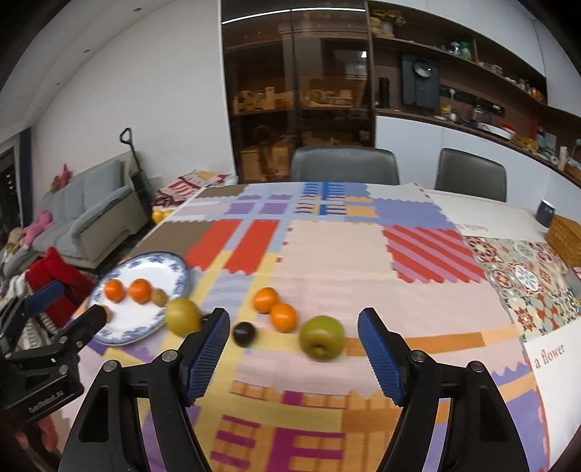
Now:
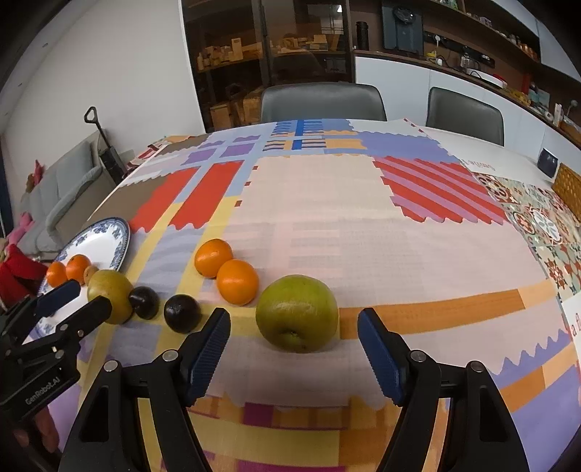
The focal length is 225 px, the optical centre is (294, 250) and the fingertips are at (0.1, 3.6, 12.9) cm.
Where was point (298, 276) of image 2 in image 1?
[324, 316]
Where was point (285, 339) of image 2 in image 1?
[315, 351]
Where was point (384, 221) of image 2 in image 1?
[383, 282]
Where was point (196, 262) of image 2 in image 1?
[255, 301]
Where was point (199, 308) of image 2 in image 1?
[257, 332]
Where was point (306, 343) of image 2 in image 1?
[328, 353]
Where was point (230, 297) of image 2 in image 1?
[280, 327]
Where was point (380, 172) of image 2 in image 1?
[386, 241]
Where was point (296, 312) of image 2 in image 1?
[322, 335]
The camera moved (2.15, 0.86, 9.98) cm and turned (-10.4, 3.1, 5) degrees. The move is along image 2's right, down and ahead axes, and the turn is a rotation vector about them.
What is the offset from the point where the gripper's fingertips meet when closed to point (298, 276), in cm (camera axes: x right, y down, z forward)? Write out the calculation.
Same point in image 1: (324, 316)
Lens distortion: too large to triangulate
Depth: about 12.8 cm
Right of the camera = (x - centre x) * depth / focal length = (298 - 294) * 12.8 / 225 = 0.2 cm
Down from the camera = (y - centre y) * depth / focal length = (276 - 250) * 12.8 / 225 = 1.5 cm
Offset = (right, down, depth) - fingertips = (0.2, 1.5, 12.8) - (0.1, 3.6, 12.9) = (0.1, -2.1, -0.1) cm
Between the fingers? no
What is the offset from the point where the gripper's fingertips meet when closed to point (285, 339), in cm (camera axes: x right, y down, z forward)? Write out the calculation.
Same point in image 1: (315, 351)
Lens distortion: too large to triangulate
Depth: about 11.8 cm
Right of the camera: about -0.5 cm
Down from the camera: about 5.0 cm
Offset = (right, down, depth) - fingertips = (-0.5, 5.0, 11.8) - (0.1, 3.6, 12.9) = (-0.6, 1.4, -1.1) cm
Between the fingers? yes
